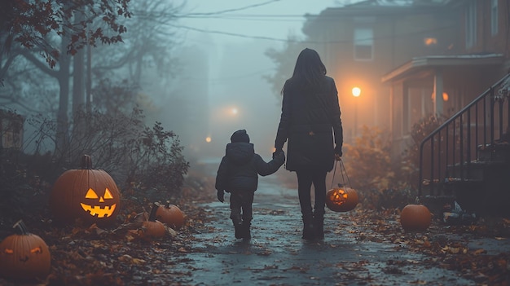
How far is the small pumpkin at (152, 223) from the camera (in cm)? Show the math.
Edge pixels: (154, 203), (154, 239)
Physical size ~ 38.1 cm
Size in pixels = 239 - 203 = 36 px
Focal length ~ 760 px
Distance = focal length * physical size / size in pixels = 760 * 38.1 / 36 = 804.3 cm
